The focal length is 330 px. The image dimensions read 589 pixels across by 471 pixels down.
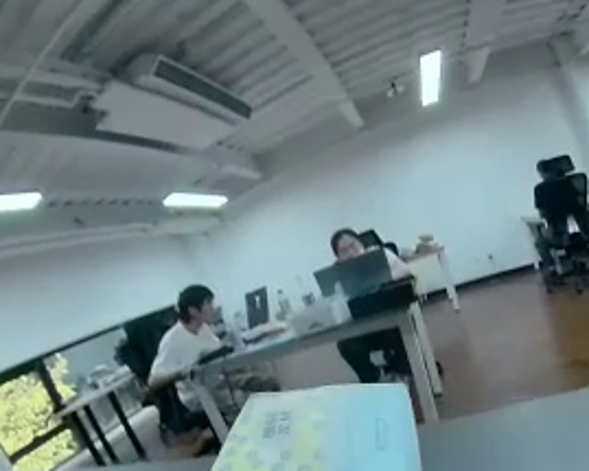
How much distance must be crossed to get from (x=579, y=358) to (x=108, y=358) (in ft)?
15.855

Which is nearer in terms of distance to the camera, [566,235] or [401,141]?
[566,235]

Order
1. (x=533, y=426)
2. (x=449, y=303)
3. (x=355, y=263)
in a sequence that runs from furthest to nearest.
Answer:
1. (x=449, y=303)
2. (x=355, y=263)
3. (x=533, y=426)

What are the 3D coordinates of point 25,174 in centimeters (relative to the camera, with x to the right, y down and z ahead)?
(-220.9, -69.0, 244.6)

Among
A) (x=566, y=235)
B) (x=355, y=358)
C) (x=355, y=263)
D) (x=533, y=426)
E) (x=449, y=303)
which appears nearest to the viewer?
(x=533, y=426)

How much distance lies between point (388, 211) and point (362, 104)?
139.6 cm

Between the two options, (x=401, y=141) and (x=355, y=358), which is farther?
(x=401, y=141)

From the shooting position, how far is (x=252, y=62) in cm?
285.5

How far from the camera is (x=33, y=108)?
2.091 metres

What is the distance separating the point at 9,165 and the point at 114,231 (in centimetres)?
179.6

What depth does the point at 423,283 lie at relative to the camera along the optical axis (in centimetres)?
409.6

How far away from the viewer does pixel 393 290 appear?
1214mm

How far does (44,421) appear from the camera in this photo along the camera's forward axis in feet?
8.979

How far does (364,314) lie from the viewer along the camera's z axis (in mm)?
1264

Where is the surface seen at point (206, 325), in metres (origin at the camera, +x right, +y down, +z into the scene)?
(-0.549, 0.537, 1.967)

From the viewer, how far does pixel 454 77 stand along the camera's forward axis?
399.7 centimetres

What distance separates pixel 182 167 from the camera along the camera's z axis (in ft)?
12.929

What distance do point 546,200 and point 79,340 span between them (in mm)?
5188

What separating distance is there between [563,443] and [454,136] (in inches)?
175.00

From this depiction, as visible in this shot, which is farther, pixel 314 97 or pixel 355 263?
pixel 314 97

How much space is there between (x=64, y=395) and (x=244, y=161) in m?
3.754

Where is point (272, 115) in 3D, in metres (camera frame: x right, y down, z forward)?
(-0.233, -1.368, 3.914)

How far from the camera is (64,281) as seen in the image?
3.604m
